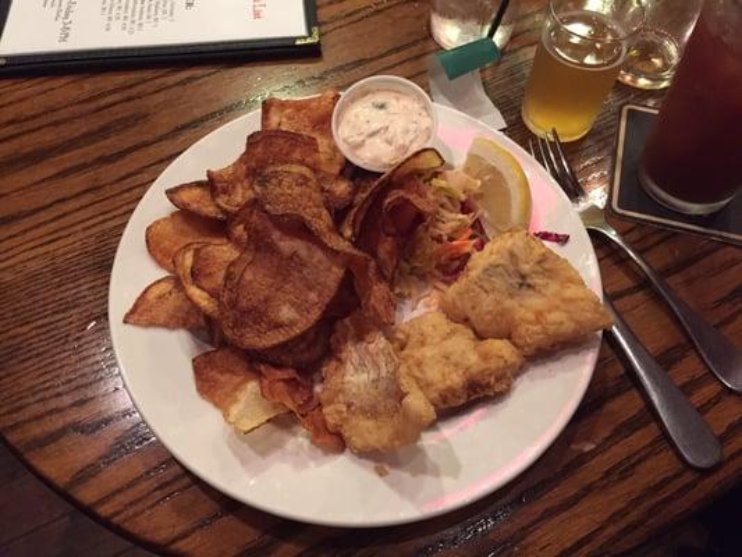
What would the battered cod piece near column 524, row 295 measure tip to tip?
A: 5.8 cm B: 8.5 cm C: 4.0 cm
B: 8.5 cm

For my lab report, what is the width of the ramekin of tartar sauce?
A: 6.2 cm B: 3.3 cm
A: 6.2 cm

Does the pile of potato chips measure less than 6 cm from side to side?
A: Yes B: No
B: No

Confirm or deny: the white plate is wider than 10 cm.
A: No B: Yes
B: Yes

Planning a pinch grasp on the small white bowl: how wide is it?
A: 2.6 cm B: 4.0 cm C: 6.1 cm D: 1.7 cm
C: 6.1 cm

distance from the white plate near column 284, row 449 to the ramekin of tartar sauce near column 383, row 121?
A: 2.7 cm B: 10.6 cm C: 20.8 cm D: 5.3 cm
C: 20.8 cm

From where this photo was taken, how far away is the battered cod piece near column 524, row 295?
A: 56.9 cm B: 105.8 cm
A: 56.9 cm

